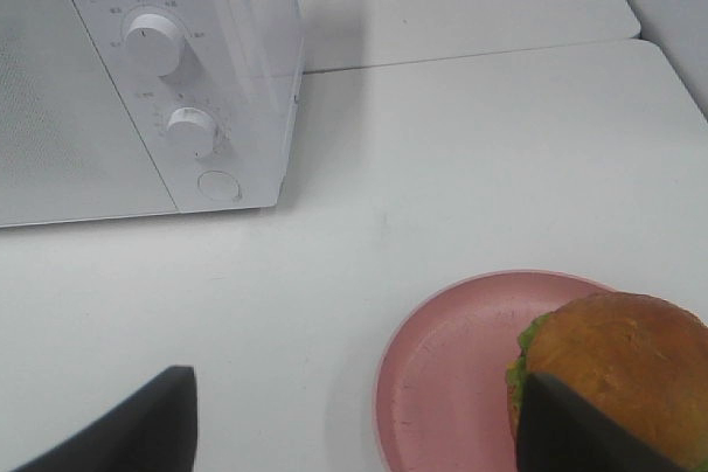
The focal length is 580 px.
How far the fingers are from the single burger seen at (625, 355)?
=> 20.9 cm
